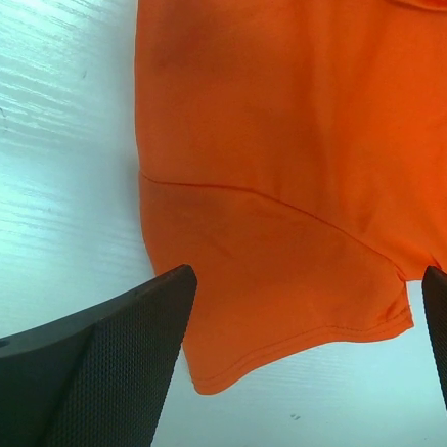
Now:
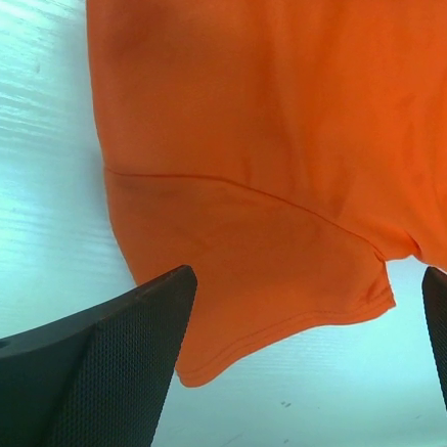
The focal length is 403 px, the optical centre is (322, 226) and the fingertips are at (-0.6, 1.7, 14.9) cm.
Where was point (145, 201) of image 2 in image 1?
[176, 208]
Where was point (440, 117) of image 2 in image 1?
out of view
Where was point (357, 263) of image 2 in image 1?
[378, 281]
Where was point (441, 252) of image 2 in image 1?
out of view
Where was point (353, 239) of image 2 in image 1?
[376, 258]
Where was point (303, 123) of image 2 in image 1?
[336, 140]
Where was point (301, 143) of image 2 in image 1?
[332, 160]
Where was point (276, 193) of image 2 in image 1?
[304, 208]
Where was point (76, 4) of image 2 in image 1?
[125, 13]
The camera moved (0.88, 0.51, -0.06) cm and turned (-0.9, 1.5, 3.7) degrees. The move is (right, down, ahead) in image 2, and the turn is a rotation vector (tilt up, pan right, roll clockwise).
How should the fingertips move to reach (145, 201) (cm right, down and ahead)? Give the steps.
Same point in image 1: (176, 208)
Lens distortion: small
Corrected for the turn = (176, 208) rotated by (0.9, -1.5, -3.7) degrees = (163, 211)
Shift in x = 163 - 145 = 18 px
Pixels from centre = 163 - 322 = -159 px
Depth = (focal length * move right - pixels from centre * move ahead) / shift = (403 * 0.88 - (-159) * (-0.06)) / 18 = (354.64 - 9.54) / 18 = 345.1 / 18 = 19.2 cm
Right of the camera = (x - centre x) * depth / focal length = (145 - 322) * 19.2 / 403 = -8.4 cm
Down from the camera = (y - centre y) * depth / focal length = (201 - 226) * 19.2 / 403 = -1.2 cm
From the fingertips = (right, down, depth) - fingertips = (-8.4, -1.2, 19.2) - (-0.6, 1.7, 14.9) = (-7.8, -2.9, 4.3) cm
Between the fingers? no
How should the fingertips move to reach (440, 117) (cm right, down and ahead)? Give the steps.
Same point in image 1: out of view, so can't triangulate
Estimated depth: about 25.1 cm
Right of the camera = (x - centre x) * depth / focal length = (440 - 322) * 25.1 / 403 = 7.3 cm
Down from the camera = (y - centre y) * depth / focal length = (117 - 226) * 25.1 / 403 = -6.8 cm
From the fingertips = (right, down, depth) - fingertips = (7.3, -6.8, 25.1) - (-0.6, 1.7, 14.9) = (7.9, -8.5, 10.2) cm
Between the fingers? no
